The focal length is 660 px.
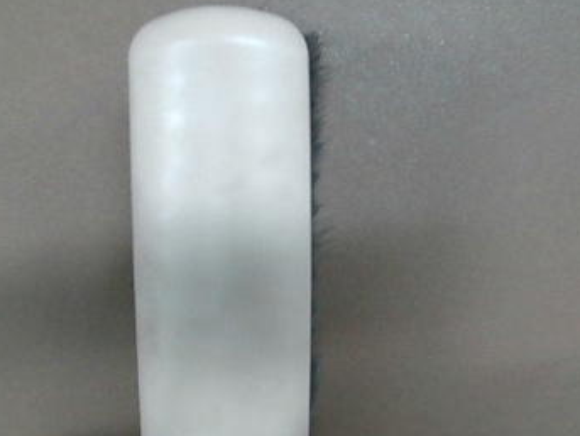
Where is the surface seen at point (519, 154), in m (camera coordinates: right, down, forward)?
(0.060, -0.017, 0.172)

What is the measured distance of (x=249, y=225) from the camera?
137 millimetres

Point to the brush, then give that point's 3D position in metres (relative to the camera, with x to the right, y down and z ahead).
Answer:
(220, 256), at (-0.015, 0.008, 0.137)

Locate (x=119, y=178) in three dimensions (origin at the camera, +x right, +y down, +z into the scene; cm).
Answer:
(-4.6, -1.1, 17.6)

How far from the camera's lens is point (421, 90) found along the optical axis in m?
0.170

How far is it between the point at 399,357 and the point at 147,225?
0.260 ft

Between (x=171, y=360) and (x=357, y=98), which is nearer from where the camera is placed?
(x=171, y=360)

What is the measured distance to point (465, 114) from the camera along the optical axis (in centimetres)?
17.1

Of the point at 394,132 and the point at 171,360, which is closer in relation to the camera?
the point at 171,360

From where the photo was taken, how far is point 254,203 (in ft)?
0.450

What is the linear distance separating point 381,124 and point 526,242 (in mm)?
50

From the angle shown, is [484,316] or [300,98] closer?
[300,98]

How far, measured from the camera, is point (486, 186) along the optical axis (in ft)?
0.567

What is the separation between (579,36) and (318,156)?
7.3 cm

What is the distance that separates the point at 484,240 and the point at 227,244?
0.075 metres

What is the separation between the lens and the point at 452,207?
0.568 ft

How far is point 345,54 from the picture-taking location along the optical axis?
0.169 metres

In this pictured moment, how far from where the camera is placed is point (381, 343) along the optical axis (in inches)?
6.95
